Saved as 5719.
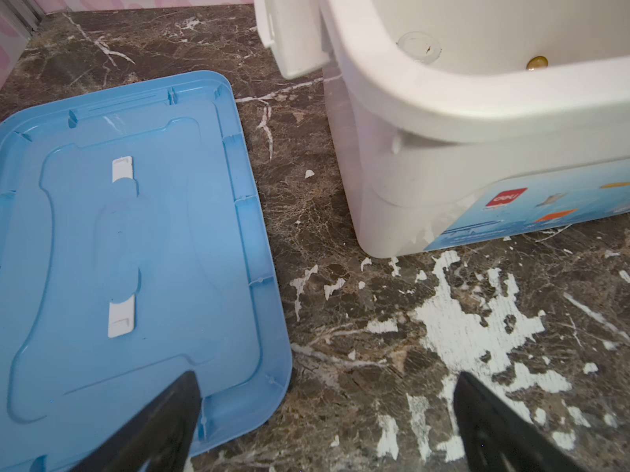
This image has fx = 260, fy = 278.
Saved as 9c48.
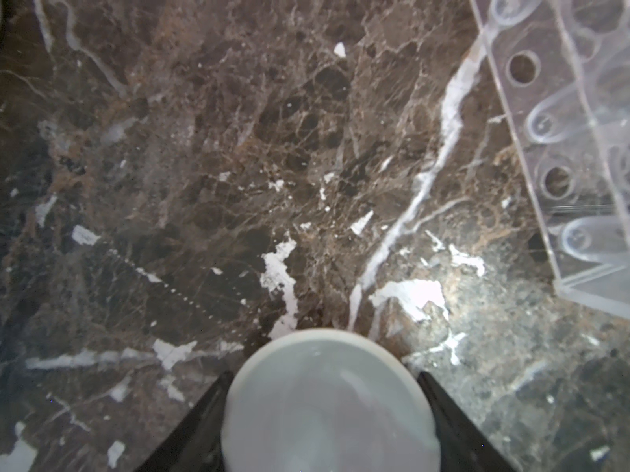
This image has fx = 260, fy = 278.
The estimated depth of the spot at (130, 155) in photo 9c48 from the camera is 10.7 centimeters.
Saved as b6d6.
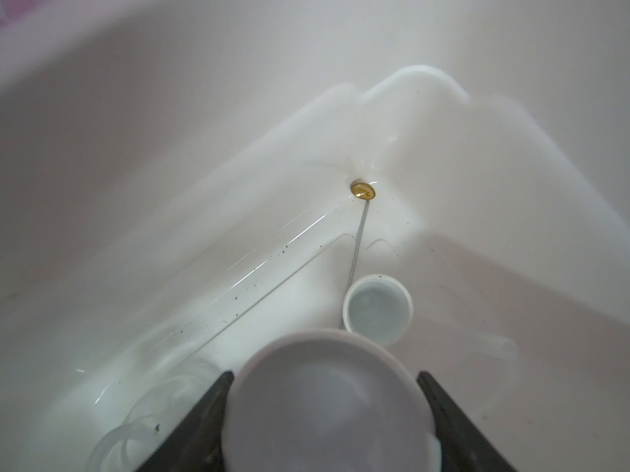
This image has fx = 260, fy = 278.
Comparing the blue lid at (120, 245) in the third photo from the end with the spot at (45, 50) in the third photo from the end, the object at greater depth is the spot at (45, 50) in the third photo from the end.
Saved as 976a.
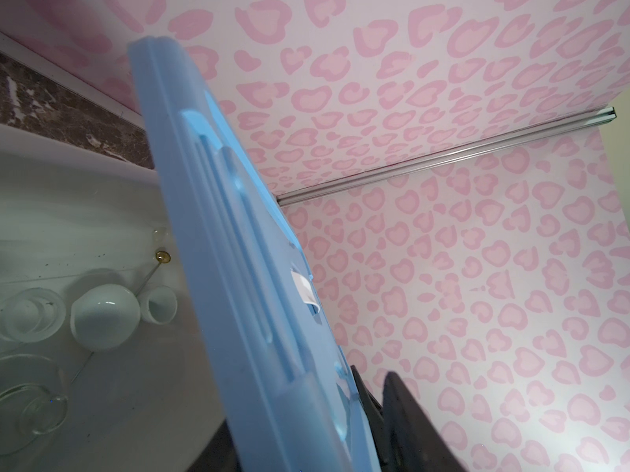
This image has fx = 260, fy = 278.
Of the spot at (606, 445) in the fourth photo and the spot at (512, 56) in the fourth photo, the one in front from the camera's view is the spot at (512, 56) in the fourth photo.
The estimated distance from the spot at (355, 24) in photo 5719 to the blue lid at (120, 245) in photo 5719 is 25.3 centimeters.
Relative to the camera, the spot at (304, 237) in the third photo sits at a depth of 21.5 centimeters.
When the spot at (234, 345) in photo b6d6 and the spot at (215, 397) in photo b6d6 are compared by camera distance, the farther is the spot at (234, 345) in photo b6d6.
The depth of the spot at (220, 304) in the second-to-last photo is 20.7 centimeters.
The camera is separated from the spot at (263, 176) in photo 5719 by 26.7 centimeters.
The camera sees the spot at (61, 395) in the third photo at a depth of 20.0 centimeters.
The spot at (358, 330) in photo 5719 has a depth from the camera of 20.6 centimeters.
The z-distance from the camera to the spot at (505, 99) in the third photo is 11.9 centimeters.
